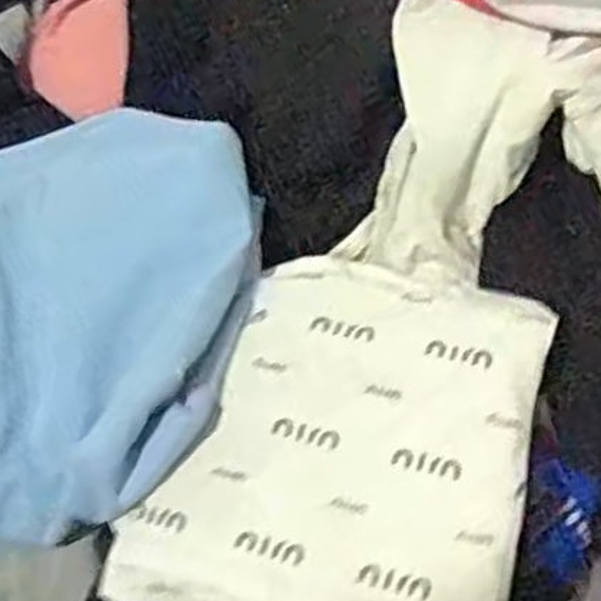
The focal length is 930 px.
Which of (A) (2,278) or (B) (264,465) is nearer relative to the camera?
(B) (264,465)

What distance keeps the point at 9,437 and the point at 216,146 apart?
0.193m

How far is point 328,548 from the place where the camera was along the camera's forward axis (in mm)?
423

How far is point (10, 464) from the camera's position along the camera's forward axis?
0.481 meters

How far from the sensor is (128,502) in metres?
0.459

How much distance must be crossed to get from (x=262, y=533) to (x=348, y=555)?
0.138ft

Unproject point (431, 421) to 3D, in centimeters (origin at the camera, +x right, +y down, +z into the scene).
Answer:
(6.2, 5.7, 43.9)

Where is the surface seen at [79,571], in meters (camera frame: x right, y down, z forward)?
(-0.119, 0.146, 0.503)

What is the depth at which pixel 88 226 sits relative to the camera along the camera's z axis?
0.521m

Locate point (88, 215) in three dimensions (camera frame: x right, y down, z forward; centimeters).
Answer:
(-11.9, -4.8, 52.3)

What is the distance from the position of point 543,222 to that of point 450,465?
15.3cm

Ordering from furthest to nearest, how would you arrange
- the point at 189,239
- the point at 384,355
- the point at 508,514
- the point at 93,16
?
the point at 93,16, the point at 189,239, the point at 384,355, the point at 508,514

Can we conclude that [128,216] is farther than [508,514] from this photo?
Yes

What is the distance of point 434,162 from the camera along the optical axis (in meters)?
0.516

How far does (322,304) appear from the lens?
1.578 feet

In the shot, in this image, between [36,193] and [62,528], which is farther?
[36,193]

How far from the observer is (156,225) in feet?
1.690

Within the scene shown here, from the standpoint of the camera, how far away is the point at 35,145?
0.578 metres

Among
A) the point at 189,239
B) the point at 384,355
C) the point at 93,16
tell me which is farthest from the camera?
the point at 93,16

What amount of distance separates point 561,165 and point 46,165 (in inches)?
11.51

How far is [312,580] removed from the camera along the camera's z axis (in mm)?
416

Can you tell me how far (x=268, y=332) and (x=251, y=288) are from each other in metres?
0.038

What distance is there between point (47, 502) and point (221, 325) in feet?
0.413
